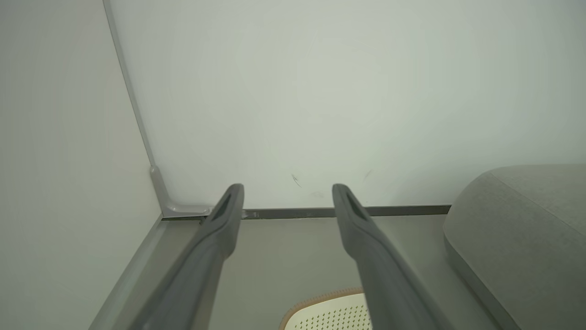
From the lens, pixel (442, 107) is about 75.0 centimeters away.
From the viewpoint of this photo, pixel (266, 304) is 62.6 centimeters away.
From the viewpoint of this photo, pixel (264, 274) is 71.0 centimeters away.
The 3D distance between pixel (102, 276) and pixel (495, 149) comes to 136.8 centimeters.
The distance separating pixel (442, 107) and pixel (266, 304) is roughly 84.7 centimeters.
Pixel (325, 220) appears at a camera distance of 93.9 centimeters.
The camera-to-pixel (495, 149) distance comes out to 83.1 centimeters.
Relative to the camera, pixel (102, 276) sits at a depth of 56.6 centimeters.
